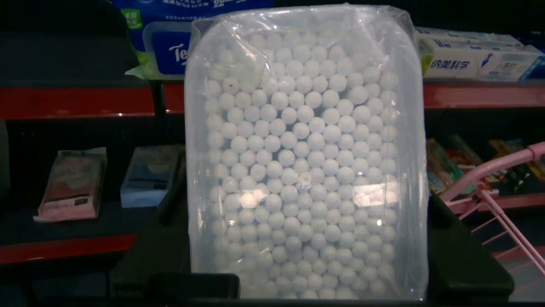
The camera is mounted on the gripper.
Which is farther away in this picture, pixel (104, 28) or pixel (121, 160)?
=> pixel (121, 160)
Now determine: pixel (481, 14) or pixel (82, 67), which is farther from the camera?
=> pixel (481, 14)
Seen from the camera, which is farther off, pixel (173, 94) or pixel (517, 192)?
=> pixel (517, 192)
